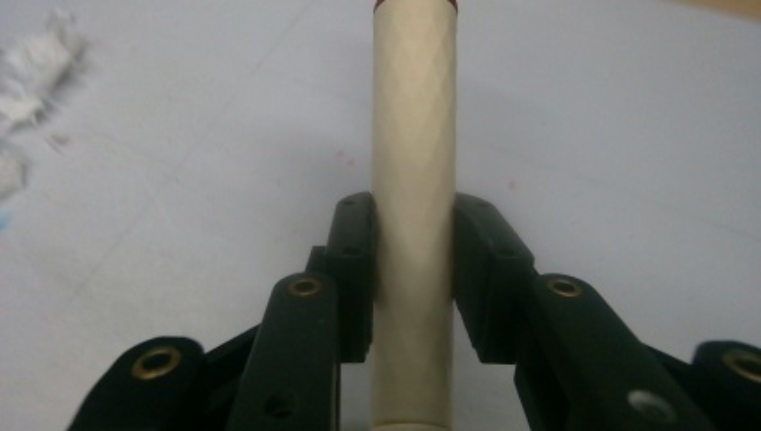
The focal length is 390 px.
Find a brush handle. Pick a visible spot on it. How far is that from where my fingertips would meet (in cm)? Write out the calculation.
Where the fingertips would meet: at (410, 238), depth ~ 11.2 cm
Brush handle: at (413, 180), depth ~ 9.2 cm
Forward = object depth - fingertip depth = 9.2 - 11.2 = -2.0 cm
Right of the fingertips ~ -0.1 cm
Down from the fingertips ~ -1.5 cm
Total distance = sqrt(forward**2 + right**2 + down**2) = sqrt((-2.0)**2 + (-0.1)**2 + (-1.5)**2) = 2.5 cm
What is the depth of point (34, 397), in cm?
12.4
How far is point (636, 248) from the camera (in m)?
0.16
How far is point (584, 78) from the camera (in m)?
0.20
